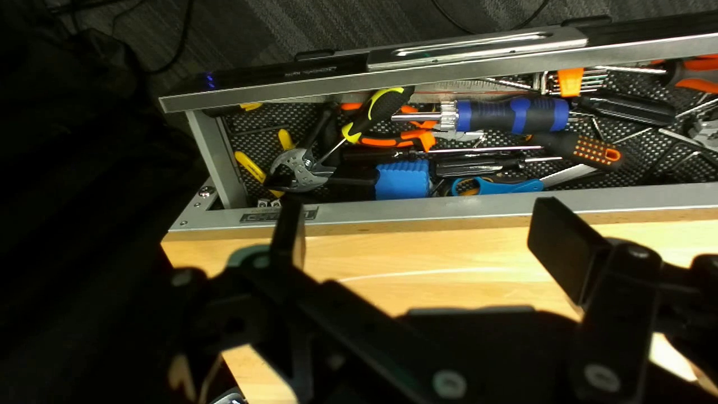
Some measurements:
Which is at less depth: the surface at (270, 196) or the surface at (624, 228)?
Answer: the surface at (624, 228)
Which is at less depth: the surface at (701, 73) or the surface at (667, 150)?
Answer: the surface at (701, 73)
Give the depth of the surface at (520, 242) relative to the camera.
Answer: 46.5 centimeters
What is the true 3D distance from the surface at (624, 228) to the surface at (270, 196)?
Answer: 44.3 centimeters
